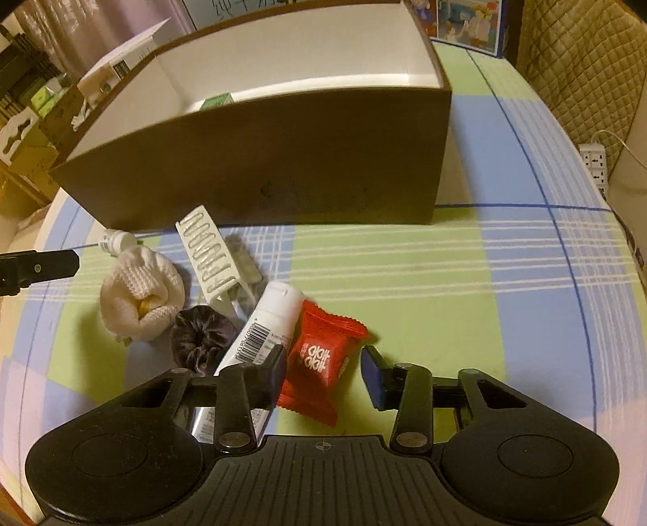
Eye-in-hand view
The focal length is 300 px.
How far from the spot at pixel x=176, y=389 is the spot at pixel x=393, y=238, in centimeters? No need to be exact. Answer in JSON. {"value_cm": 19}
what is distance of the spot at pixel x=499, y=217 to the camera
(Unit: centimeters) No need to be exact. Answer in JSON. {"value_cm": 21}
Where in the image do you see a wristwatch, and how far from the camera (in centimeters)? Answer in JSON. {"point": null, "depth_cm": null}
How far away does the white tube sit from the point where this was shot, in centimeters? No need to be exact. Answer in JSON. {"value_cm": 18}
